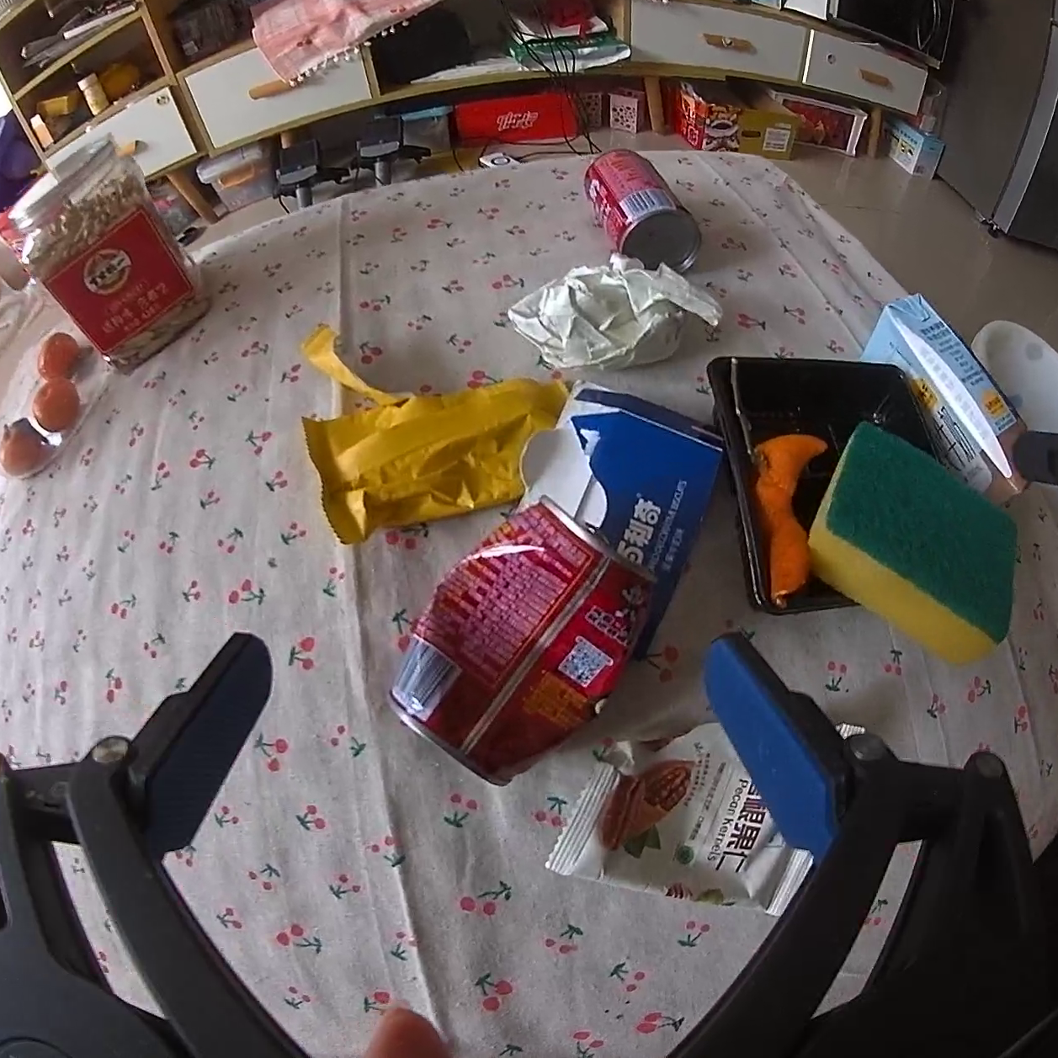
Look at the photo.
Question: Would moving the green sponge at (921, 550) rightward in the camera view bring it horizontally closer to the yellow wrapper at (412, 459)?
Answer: no

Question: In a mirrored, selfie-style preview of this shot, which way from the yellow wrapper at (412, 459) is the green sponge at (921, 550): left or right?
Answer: left

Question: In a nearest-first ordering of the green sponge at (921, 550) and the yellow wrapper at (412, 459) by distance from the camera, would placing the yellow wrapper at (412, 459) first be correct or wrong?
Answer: wrong

